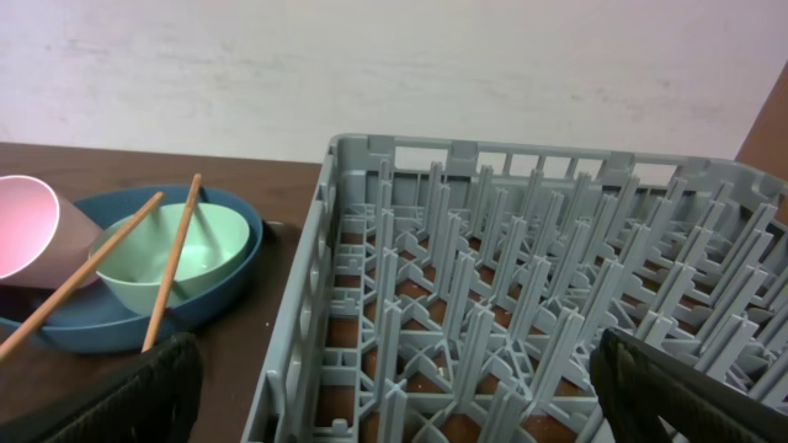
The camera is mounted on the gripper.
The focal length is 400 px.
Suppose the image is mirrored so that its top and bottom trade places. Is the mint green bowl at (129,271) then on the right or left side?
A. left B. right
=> A
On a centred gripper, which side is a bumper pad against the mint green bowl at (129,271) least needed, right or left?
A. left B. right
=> B
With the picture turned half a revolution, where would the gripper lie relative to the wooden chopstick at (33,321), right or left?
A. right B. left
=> B
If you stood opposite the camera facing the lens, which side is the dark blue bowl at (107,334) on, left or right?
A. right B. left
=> A
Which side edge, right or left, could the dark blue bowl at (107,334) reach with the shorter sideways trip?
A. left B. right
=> A
